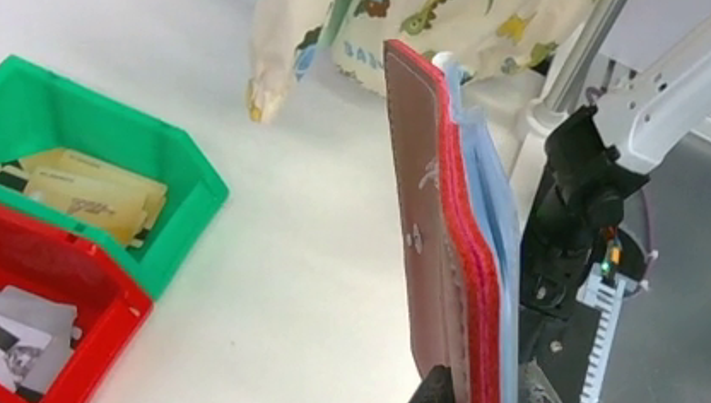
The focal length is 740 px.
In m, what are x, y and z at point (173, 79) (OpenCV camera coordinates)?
(-0.164, -0.111, 0.750)

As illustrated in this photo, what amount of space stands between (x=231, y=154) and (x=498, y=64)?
0.945 feet

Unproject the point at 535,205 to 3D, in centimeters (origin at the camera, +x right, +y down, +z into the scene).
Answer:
(18.0, 0.4, 72.3)

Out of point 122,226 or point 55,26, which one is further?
point 55,26

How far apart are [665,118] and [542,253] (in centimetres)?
18.3

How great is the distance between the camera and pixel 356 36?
0.662 metres

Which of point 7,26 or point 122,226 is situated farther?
point 7,26

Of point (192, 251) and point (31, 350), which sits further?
point (192, 251)

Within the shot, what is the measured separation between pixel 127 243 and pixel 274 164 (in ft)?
0.506

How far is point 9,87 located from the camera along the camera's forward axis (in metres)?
0.618

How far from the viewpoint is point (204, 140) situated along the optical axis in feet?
2.339

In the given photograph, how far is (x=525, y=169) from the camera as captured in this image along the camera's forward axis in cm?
76.6

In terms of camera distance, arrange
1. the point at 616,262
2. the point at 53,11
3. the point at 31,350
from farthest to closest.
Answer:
the point at 53,11, the point at 616,262, the point at 31,350

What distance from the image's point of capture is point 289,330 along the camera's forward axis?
614mm

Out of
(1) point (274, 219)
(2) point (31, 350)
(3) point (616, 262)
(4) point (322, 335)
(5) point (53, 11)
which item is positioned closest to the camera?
(2) point (31, 350)

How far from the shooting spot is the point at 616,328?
0.675 meters

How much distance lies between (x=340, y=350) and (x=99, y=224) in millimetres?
211

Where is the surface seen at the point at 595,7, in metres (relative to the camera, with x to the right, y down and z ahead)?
(0.234, -0.190, 0.714)

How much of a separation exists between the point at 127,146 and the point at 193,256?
0.335 feet

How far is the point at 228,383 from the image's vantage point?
0.578 meters

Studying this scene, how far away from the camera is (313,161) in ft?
2.376

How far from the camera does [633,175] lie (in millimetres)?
603

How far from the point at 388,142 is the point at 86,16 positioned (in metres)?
0.304
